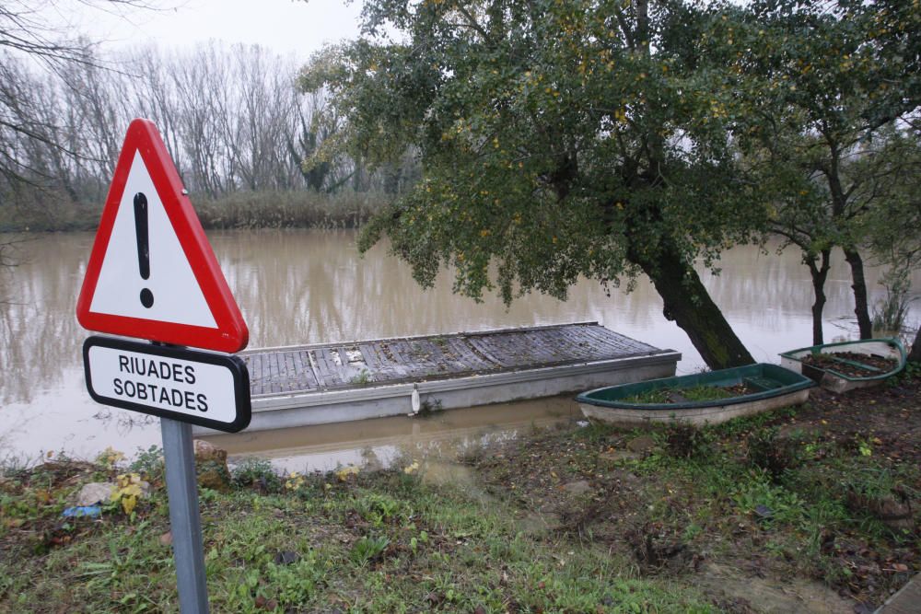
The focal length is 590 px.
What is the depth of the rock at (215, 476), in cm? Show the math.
Endpoints: (197, 478), (229, 478)
Actual size: about 25.1 cm
Size in pixels = 229 - 197 = 32 px
Distance = focal length * actual size / size in pixels = 590 * 25.1 / 32 = 462.8 cm
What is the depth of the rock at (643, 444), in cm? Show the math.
Endpoints: (627, 444), (655, 444)
Actual size: about 32.9 cm
Size in pixels = 655 - 627 = 28 px
Distance = focal length * actual size / size in pixels = 590 * 32.9 / 28 = 693.2 cm
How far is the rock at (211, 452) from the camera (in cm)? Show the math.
Endpoints: (194, 450), (227, 454)
Actual size: about 28.3 cm
Size in pixels = sqrt((227 - 194)^2 + (454 - 450)^2) = 33 px
Distance = focal length * actual size / size in pixels = 590 * 28.3 / 33 = 506.0 cm
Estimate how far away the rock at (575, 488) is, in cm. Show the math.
Endpoints: (564, 489), (589, 483)
Actual size: about 26.0 cm
Size in pixels = sqrt((589 - 564)^2 + (489 - 483)^2) = 26 px
Distance = focal length * actual size / size in pixels = 590 * 26.0 / 26 = 590.0 cm
